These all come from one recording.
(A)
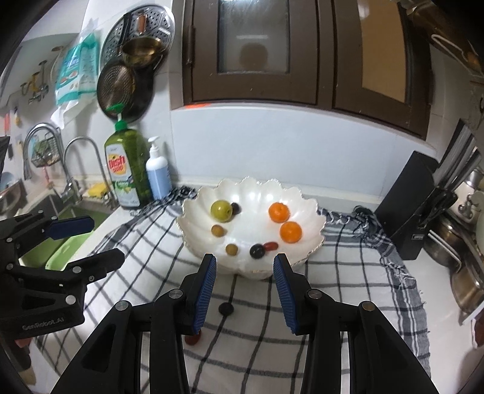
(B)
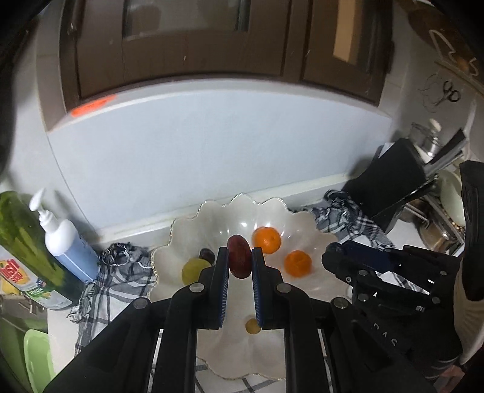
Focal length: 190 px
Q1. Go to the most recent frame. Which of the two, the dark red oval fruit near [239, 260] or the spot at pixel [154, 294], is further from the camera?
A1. spot at pixel [154, 294]

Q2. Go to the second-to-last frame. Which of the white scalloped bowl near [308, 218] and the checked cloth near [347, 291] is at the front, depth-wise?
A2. checked cloth

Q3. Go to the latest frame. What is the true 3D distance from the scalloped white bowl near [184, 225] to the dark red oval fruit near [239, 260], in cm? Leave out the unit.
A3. 18.0

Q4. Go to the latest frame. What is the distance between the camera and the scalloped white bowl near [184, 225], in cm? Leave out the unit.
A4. 27.9

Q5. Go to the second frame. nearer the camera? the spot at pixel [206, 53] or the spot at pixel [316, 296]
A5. spot at pixel [206, 53]

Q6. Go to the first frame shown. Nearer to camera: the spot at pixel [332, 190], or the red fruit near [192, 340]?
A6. red fruit near [192, 340]

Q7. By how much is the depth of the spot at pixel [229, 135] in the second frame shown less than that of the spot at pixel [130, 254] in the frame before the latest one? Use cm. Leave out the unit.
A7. 8.3

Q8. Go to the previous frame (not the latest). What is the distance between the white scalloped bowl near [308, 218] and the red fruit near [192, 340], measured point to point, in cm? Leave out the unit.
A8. 31.2

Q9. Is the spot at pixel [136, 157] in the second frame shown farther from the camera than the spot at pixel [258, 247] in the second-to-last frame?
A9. No.

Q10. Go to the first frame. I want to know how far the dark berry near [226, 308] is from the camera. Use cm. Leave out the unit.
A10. 24.7

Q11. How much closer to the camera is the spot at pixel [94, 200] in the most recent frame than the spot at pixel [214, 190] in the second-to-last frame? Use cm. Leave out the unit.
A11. 22.3

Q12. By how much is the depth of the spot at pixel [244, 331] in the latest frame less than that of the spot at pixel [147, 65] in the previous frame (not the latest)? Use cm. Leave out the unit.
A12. 8.4

